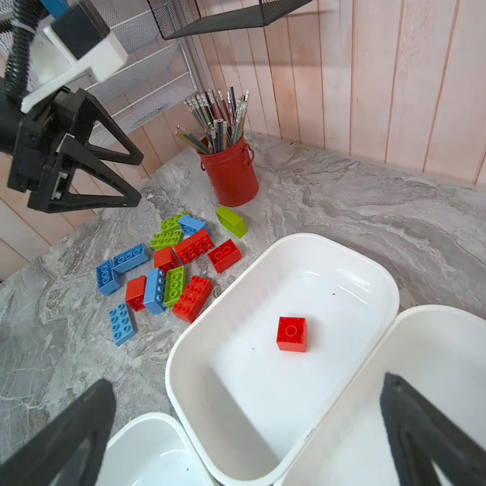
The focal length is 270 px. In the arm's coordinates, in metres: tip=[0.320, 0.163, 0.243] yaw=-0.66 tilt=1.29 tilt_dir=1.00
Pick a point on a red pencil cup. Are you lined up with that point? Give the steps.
Red pencil cup: pixel (228, 167)
Going straight down, the gripper lands at: (314, 483)
Offset right in the image ≈ -0.068 m
Offset up in the image ≈ 0.411 m
Image right, in the arm's axes = (cos(yaw), sin(yaw)) = (cos(-0.66), sin(-0.66)) = (0.790, -0.613)
Image up, in the arm's axes = (-sin(yaw), cos(yaw)) = (0.613, 0.790)
Move = offset right × image right + offset up × image up = -0.068 × (0.790, -0.613) + 0.411 × (0.613, 0.790) = (0.198, 0.366) m
Target = tip + move = (0.320, 0.163) + (0.198, 0.366) = (0.518, 0.529) m
Length of the move = √(0.198² + 0.366²) = 0.416 m
Lined up (within 0.02 m)? 0.416 ≥ 0.02, so no
